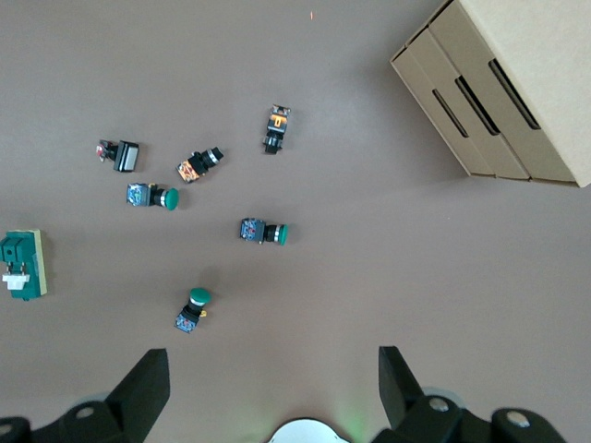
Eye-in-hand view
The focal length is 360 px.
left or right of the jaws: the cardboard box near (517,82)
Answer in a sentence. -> For alignment with the cardboard box near (517,82), the direction of travel is right.
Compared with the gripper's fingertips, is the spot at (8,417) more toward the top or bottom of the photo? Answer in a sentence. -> The spot at (8,417) is closer to the bottom edge than the gripper's fingertips.
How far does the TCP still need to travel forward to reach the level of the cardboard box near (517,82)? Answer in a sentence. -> The forward distance from the fingertips along the gripper's axis to the cardboard box near (517,82) is 21 cm.
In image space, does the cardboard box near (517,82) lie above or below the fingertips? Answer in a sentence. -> The cardboard box near (517,82) appears above the fingertips in the frame.
